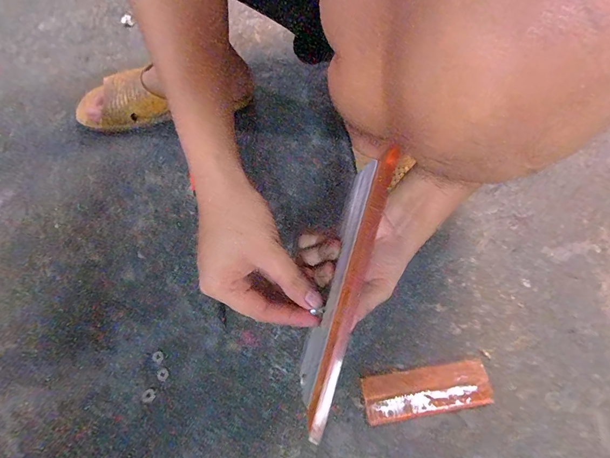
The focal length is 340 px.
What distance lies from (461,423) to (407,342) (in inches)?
3.82

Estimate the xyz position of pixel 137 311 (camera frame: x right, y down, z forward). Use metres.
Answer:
(-0.202, 0.100, 0.413)

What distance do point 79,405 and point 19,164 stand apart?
0.352m

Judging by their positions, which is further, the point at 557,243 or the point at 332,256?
the point at 557,243

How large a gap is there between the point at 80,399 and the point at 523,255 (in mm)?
568

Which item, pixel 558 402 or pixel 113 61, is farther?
pixel 113 61

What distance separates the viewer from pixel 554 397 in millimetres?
397

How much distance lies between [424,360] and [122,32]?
2.377 ft

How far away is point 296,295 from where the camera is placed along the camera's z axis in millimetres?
274

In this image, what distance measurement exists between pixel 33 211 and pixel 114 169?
0.375 ft

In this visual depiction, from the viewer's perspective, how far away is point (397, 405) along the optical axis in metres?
0.373

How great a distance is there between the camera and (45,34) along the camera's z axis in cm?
60.9

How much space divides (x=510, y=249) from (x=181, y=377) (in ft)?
1.482

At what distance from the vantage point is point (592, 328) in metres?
0.434

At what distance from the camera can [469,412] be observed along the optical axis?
1.248ft

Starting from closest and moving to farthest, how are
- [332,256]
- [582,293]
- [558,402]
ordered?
[332,256], [558,402], [582,293]

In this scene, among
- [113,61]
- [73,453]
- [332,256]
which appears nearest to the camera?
[332,256]

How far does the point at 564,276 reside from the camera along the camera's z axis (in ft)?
1.497

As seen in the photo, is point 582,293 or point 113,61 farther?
point 113,61

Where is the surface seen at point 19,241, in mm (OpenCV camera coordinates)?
(-365, 16, 439)

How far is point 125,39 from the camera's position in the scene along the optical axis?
613mm

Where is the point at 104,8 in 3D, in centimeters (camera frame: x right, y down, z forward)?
(-37.5, -41.1, 64.3)

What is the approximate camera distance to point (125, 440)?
1.142 feet
